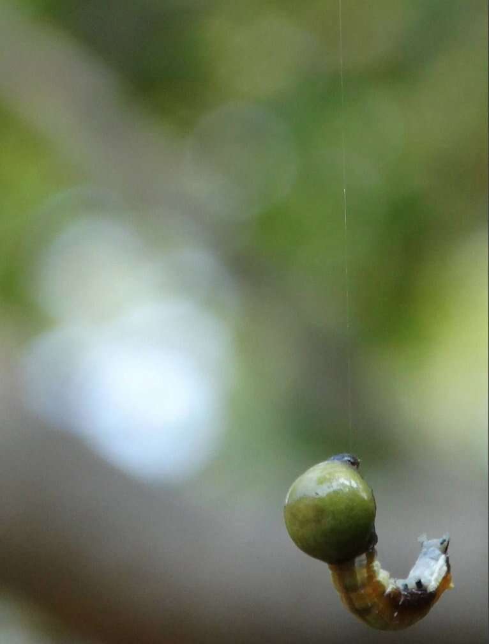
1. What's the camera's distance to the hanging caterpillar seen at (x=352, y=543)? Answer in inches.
Somewhere near 4.0 inches.
